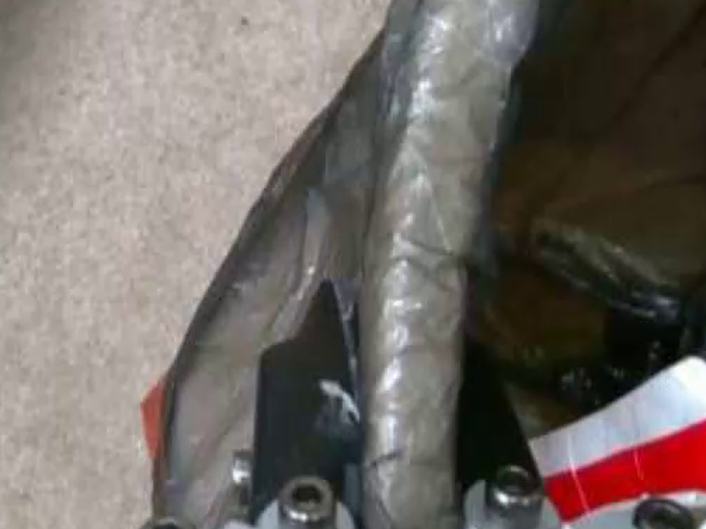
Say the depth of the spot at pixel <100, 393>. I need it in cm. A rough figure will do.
approx. 43 cm
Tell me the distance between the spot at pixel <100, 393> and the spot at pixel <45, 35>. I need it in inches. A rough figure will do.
approx. 10 in
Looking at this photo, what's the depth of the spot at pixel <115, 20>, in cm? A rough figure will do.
approx. 57 cm
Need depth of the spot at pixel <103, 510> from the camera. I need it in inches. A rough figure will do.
approx. 15 in
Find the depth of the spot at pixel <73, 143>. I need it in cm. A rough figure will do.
approx. 51 cm
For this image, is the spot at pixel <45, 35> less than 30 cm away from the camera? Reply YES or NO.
NO
